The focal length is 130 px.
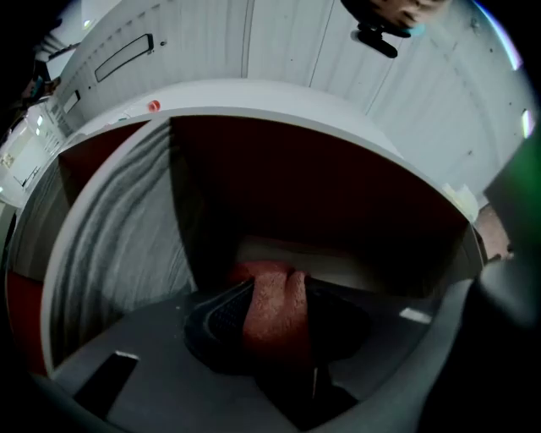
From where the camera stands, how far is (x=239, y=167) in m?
0.066

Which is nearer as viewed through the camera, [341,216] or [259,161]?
[259,161]

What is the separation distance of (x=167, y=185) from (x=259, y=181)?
51 mm

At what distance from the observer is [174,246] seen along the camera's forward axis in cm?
6.6

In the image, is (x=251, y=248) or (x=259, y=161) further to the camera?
(x=251, y=248)

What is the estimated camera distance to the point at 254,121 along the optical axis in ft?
0.143

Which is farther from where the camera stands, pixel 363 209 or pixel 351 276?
pixel 351 276

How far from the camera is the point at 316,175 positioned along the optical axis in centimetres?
6.4

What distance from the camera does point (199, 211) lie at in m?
0.092

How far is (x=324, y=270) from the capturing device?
0.479 ft

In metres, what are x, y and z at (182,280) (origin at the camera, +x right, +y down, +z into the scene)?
(-0.064, 0.047, 0.075)

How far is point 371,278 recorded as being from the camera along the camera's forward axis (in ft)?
0.476

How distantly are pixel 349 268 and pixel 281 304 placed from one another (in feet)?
0.411

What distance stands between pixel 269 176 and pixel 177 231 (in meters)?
0.065

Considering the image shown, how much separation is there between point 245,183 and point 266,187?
0.044 ft

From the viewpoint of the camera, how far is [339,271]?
5.77 inches

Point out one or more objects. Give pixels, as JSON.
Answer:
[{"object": "red cloth", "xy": [273, 305]}]

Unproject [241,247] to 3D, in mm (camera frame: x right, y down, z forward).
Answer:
(-36, 38, 148)
